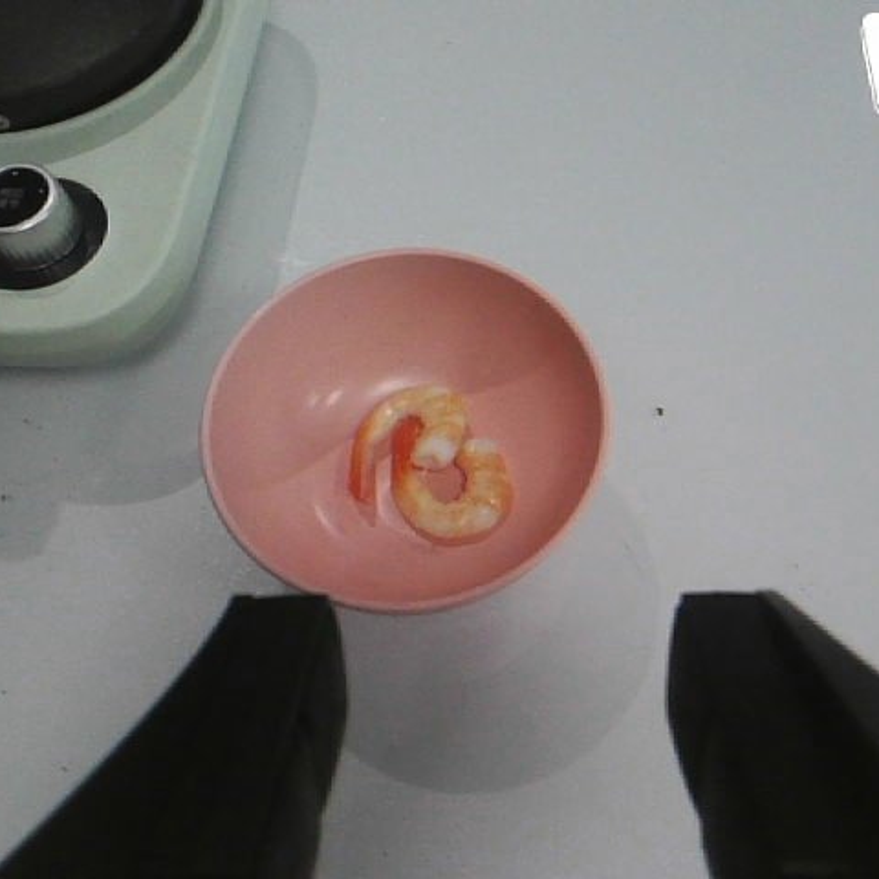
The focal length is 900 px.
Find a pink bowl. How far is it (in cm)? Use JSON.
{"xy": [374, 325], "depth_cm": 34.2}
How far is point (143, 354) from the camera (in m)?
0.379
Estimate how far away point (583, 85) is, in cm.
45.3
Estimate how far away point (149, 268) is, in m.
0.329
